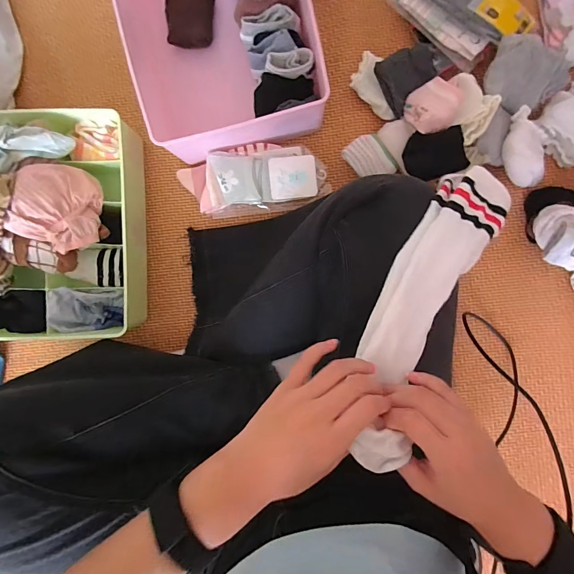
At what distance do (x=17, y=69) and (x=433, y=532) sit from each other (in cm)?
84.3

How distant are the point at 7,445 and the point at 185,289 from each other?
0.273 metres

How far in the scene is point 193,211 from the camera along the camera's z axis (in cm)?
54.2

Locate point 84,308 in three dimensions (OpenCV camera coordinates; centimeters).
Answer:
(-29.4, 2.9, 50.9)

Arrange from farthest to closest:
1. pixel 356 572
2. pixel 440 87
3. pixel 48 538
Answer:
pixel 440 87
pixel 48 538
pixel 356 572

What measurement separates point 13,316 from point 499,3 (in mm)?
836

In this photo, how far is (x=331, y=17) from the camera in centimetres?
50.3

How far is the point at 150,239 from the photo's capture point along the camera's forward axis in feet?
1.800

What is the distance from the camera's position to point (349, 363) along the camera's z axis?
26.9cm

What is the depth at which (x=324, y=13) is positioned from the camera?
0.503 meters

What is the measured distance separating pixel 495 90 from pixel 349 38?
230 mm

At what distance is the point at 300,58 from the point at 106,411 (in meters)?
0.513

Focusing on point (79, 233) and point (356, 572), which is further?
point (79, 233)

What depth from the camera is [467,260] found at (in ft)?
1.010

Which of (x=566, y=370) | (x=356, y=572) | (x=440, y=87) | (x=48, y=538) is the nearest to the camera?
(x=356, y=572)

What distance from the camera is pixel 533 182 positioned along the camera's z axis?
473mm

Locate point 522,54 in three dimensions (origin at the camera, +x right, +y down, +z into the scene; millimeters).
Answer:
(301, -297, 406)

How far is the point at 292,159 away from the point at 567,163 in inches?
15.84

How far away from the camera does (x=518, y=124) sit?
0.437 m

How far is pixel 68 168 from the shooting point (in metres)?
0.469

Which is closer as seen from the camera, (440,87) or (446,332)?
(446,332)

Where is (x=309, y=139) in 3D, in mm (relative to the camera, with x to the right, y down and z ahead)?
(35, -233, 519)

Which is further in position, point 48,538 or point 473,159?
point 473,159
